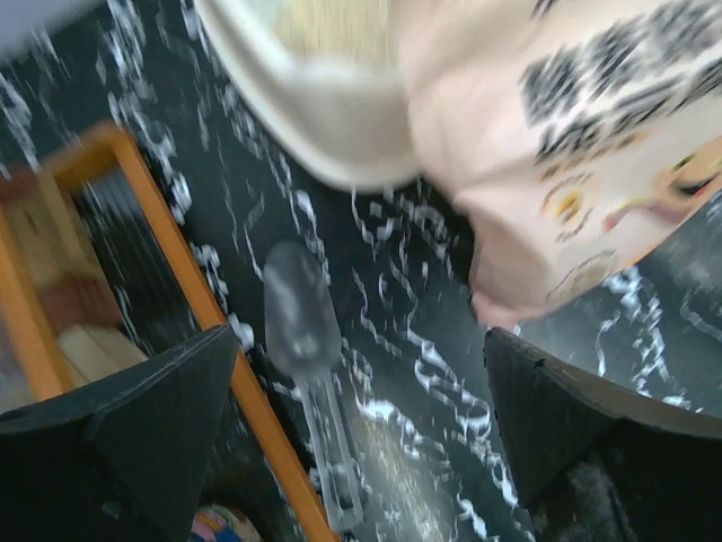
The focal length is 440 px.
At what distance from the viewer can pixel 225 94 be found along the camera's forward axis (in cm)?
43.0

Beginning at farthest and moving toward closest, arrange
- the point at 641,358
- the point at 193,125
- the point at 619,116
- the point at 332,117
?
the point at 193,125
the point at 641,358
the point at 332,117
the point at 619,116

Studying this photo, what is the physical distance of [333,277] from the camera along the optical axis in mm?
384

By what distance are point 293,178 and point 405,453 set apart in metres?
0.256

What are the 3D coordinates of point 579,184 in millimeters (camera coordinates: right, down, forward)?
(112, -47, 225)

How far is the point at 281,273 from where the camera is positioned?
0.392 m

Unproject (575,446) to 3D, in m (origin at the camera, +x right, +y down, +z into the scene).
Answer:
(0.041, 0.033, 0.084)

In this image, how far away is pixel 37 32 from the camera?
0.481m

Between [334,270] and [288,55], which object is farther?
[334,270]

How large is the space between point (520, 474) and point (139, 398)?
9.3cm

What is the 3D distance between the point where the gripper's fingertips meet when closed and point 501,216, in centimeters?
10.9

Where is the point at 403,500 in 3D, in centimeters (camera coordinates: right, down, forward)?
(3.2, 17.9, 34.6)

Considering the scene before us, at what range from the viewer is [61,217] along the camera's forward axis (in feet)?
1.216

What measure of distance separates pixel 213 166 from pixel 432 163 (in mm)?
297

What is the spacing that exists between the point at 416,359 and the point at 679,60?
0.257m

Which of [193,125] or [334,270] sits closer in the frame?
[334,270]

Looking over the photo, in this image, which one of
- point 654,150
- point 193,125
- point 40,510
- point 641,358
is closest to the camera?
point 40,510

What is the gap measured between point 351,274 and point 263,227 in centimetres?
9.4

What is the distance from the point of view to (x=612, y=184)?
0.233 meters

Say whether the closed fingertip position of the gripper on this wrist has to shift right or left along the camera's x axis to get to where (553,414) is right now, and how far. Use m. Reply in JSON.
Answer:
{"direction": "right", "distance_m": 0.043}

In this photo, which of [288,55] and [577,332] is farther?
[577,332]

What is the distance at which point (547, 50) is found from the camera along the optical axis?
0.552 ft

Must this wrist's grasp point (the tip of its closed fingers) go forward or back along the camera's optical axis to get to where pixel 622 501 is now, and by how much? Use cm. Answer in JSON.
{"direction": "back", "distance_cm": 8.0}

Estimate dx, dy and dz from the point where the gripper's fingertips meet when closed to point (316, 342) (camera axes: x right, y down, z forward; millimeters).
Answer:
(-37, 38, 226)

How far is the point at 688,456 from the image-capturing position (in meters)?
0.055

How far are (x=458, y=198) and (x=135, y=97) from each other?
0.395 m

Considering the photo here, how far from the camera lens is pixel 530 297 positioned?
30.0cm
